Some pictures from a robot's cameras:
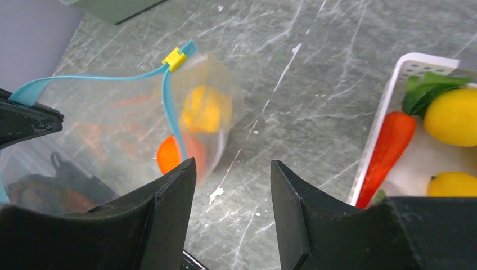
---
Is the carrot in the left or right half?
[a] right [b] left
a
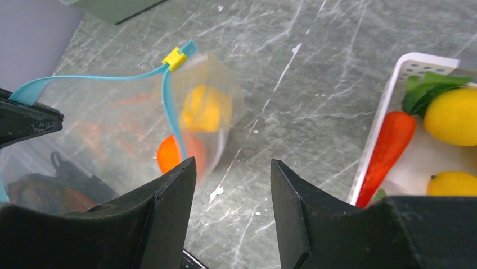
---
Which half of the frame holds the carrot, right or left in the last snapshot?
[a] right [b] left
a
